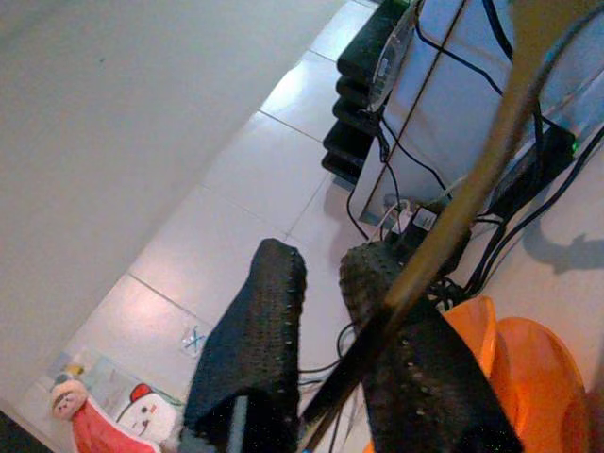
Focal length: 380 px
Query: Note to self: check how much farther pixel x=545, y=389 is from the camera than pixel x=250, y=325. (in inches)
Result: 7.4 inches
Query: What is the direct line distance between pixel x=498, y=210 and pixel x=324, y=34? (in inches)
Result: 33.1 inches
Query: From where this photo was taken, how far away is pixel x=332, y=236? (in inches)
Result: 35.6 inches
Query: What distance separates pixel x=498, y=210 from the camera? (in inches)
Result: 20.6 inches
